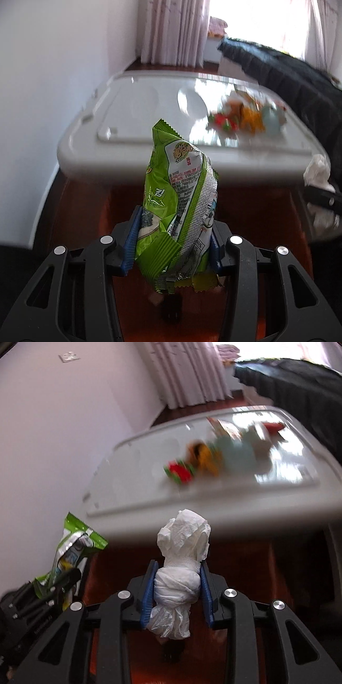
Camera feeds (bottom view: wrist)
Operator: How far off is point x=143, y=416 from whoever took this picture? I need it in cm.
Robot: 129.4 centimetres
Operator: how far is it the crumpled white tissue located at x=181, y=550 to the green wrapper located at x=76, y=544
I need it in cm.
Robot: 13.3 centimetres
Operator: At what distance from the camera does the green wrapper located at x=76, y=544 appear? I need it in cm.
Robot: 16.7 centimetres
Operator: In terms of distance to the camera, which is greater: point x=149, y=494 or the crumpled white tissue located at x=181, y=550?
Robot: Point x=149, y=494
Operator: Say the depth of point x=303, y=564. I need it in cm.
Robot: 34.9 centimetres
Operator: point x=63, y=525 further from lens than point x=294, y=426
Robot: Yes
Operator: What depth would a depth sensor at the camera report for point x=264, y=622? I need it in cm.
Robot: 5.5 centimetres
